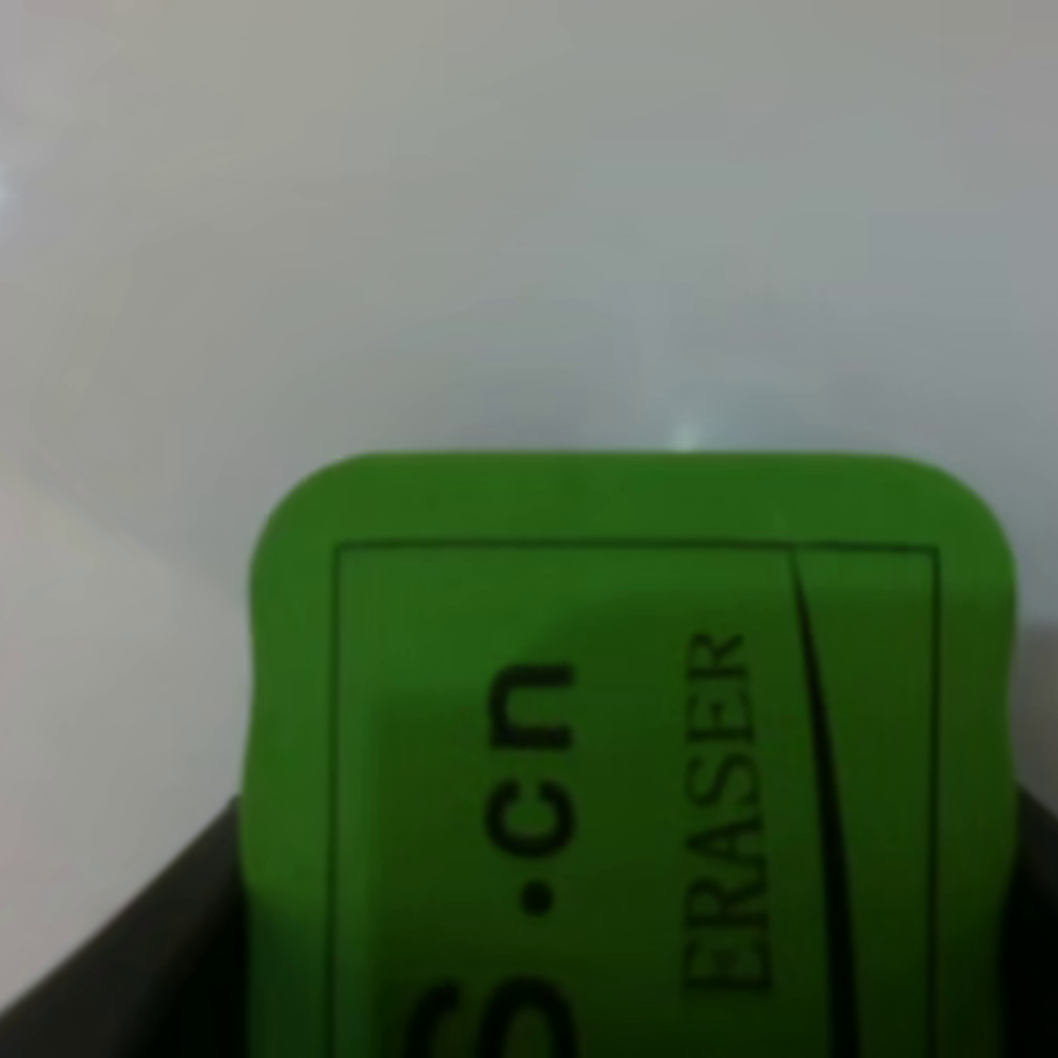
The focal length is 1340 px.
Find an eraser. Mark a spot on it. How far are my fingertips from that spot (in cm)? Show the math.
Where the fingertips would meet: at (619, 866), depth ≈ 12.0 cm
Eraser: at (633, 730), depth ≈ 9.6 cm
Forward = object depth - fingertip depth = 9.6 - 12.0 = -2.4 cm
Right of the fingertips ≈ 0.1 cm
Down from the fingertips ≈ -1.6 cm
Total distance = √(forward² + right² + down²) = √((-2.4)² + 0.1² + (-1.6)²) = 2.9 cm
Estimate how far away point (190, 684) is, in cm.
13.5
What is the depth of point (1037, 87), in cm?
12.5
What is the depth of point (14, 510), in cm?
13.5
